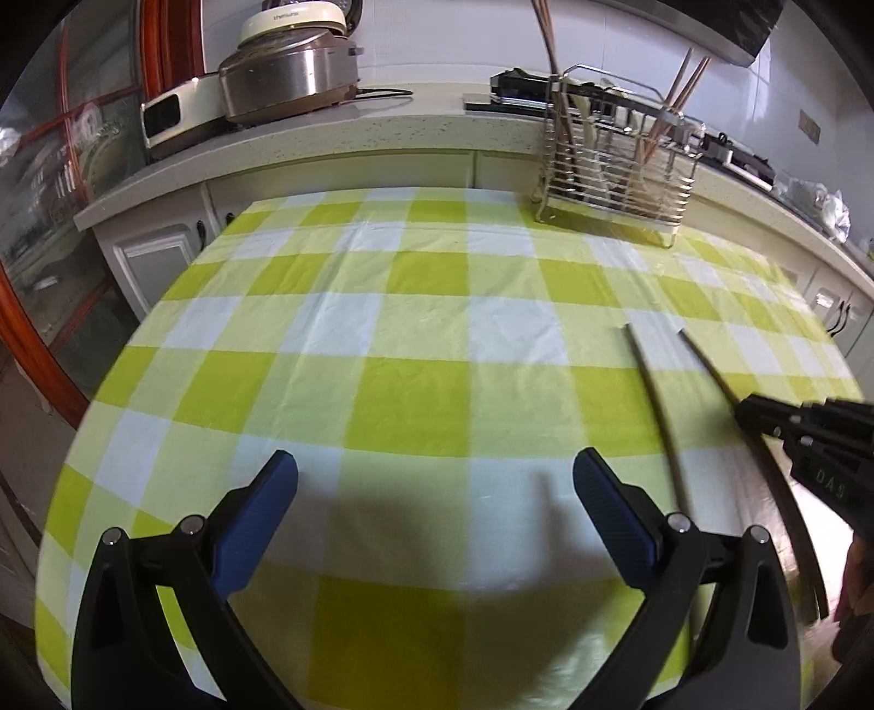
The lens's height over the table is 13.6 cm.
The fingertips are 1.6 cm off the table.
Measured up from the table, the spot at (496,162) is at 3.8 cm.
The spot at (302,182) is 1.8 cm above the table.
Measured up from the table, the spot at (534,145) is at 6.9 cm.
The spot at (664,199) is 5.4 cm above the table.
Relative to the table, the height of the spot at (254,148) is 8.1 cm.
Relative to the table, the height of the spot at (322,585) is 0.0 cm.
